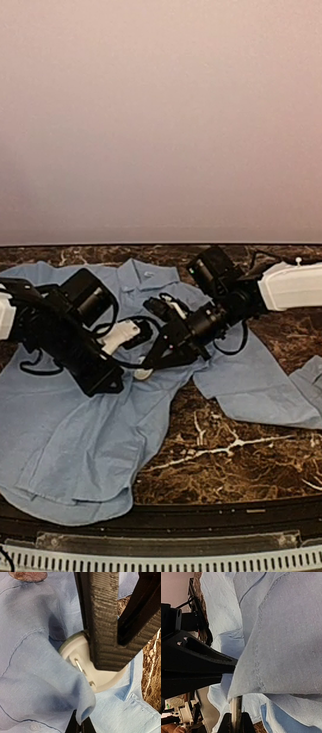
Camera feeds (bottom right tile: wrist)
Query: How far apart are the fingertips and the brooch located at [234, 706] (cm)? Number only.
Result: 2.2
